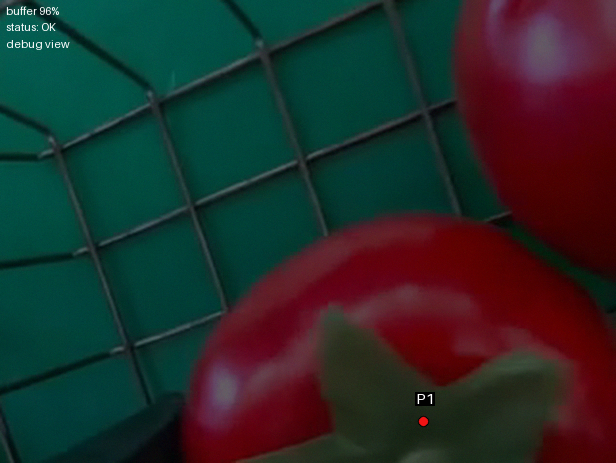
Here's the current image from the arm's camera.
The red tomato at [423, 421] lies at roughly 7.9 centimeters from the camera.
